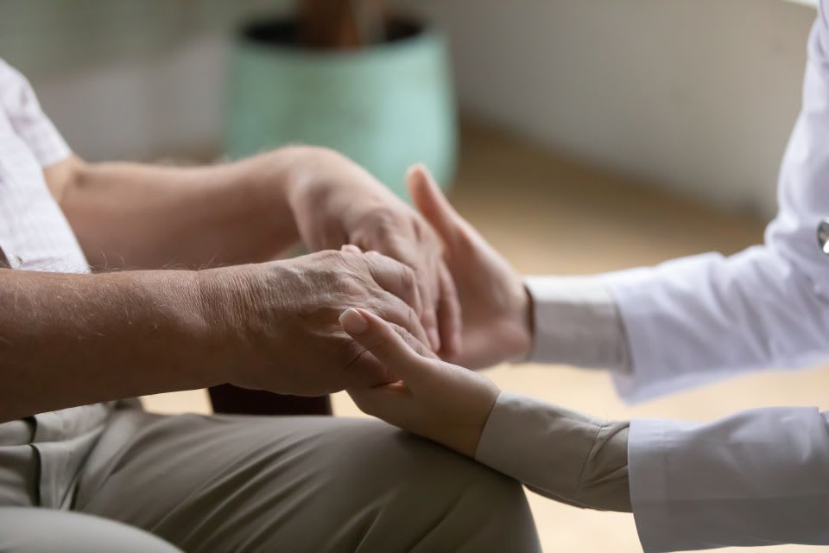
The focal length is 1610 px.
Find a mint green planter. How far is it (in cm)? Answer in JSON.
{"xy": [345, 101], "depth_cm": 237.9}
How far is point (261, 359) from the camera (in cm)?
114.2
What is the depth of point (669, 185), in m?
2.614
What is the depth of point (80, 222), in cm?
138.3
